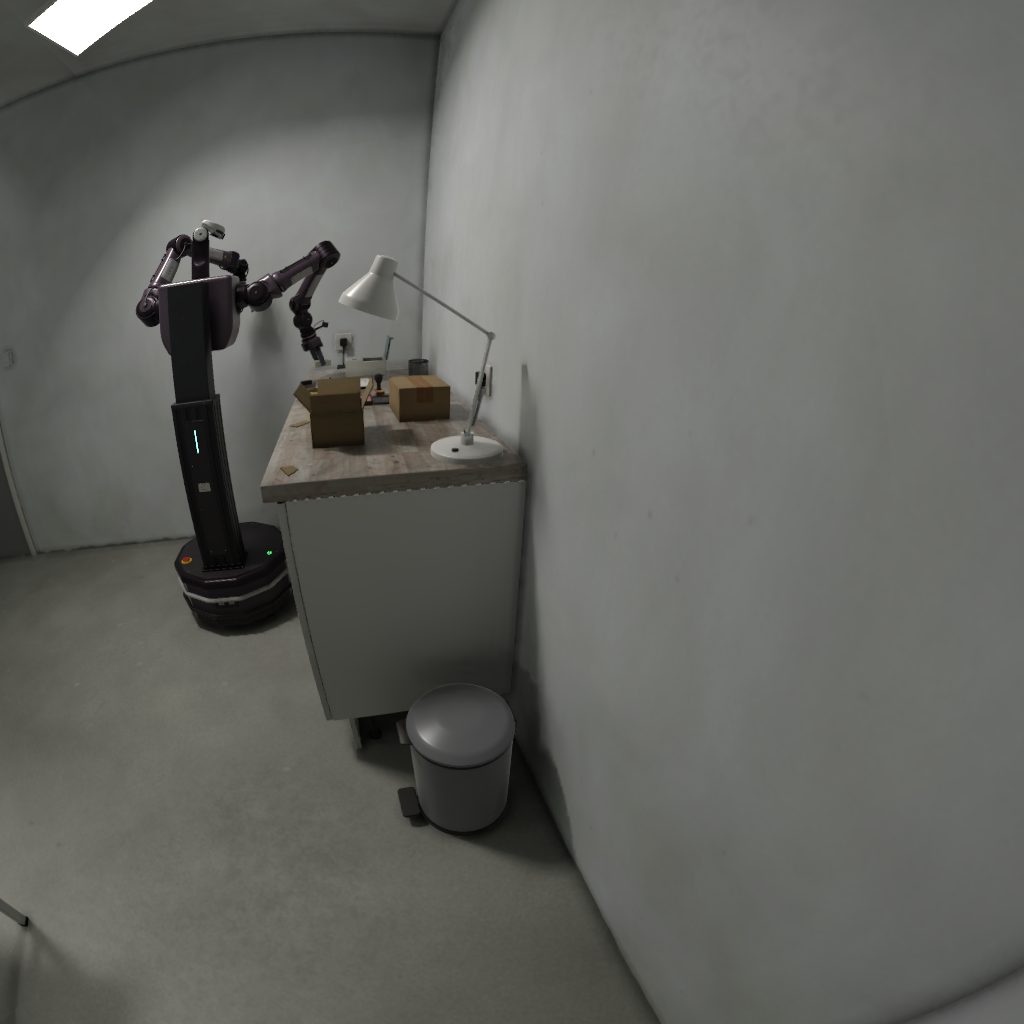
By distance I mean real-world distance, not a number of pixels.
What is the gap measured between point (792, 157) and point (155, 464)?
2.79 m

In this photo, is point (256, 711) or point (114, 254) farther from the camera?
point (114, 254)

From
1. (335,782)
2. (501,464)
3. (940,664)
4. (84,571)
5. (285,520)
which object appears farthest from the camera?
(84,571)

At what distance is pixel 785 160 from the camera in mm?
326

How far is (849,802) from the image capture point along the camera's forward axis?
1.070 ft

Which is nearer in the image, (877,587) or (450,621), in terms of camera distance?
(877,587)

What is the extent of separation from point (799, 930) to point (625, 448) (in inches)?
27.75

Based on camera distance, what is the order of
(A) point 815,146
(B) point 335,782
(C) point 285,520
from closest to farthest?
(A) point 815,146, (C) point 285,520, (B) point 335,782

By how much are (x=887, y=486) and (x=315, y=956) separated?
133.2 cm

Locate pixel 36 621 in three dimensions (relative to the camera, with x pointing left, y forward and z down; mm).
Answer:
(2282, 1473, 526)

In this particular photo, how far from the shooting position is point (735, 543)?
49.2 cm

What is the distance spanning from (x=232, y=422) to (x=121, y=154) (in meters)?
1.60

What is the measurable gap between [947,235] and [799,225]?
0.15 m

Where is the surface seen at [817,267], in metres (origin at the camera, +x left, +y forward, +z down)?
(-0.273, 0.334, -0.219)

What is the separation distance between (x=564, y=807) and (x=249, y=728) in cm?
101.1

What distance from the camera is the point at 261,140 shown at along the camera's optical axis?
5.229 feet

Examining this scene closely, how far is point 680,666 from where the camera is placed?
60.0 cm

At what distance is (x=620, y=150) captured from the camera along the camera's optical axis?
57.0 cm

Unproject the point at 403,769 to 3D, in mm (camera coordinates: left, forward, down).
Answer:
(317, 1252, 753)

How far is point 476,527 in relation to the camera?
43.31 inches

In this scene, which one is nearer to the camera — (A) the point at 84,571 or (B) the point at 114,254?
(B) the point at 114,254

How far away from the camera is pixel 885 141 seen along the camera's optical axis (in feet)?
0.73

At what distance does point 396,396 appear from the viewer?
4.401 ft
